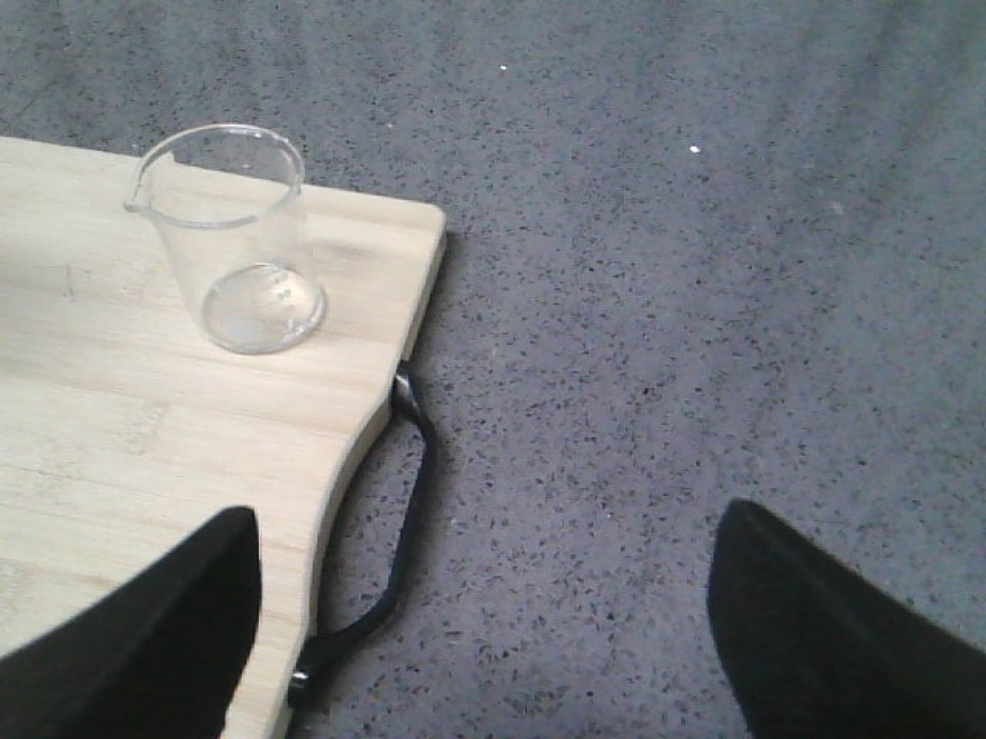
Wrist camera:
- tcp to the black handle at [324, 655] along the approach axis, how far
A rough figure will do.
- Approximately 0.06 m.
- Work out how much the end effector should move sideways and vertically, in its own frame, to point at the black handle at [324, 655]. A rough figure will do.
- Left: 0.05 m, down: 0.07 m.
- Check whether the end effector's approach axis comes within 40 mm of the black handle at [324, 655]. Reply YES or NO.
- NO.
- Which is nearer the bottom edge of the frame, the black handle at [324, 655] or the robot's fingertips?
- The black handle at [324, 655].
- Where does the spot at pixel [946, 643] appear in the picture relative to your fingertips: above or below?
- Below.
